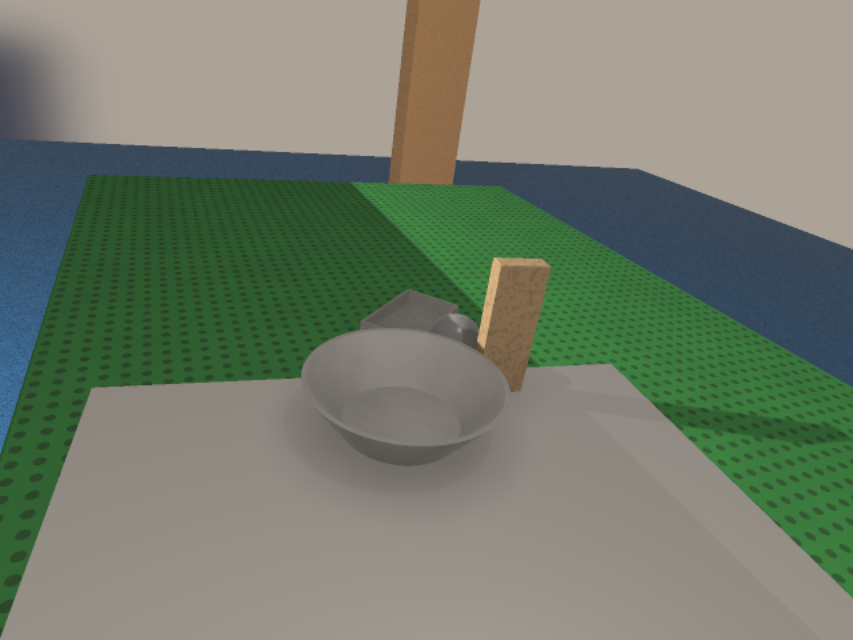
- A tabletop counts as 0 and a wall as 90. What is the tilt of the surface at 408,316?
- 0 degrees
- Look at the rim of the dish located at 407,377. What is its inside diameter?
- 12.5 centimetres
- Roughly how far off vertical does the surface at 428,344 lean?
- 34 degrees
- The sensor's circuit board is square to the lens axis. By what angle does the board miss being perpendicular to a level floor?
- 27 degrees
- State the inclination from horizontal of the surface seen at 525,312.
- 90 degrees
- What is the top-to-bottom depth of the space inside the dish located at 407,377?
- 3.3 centimetres
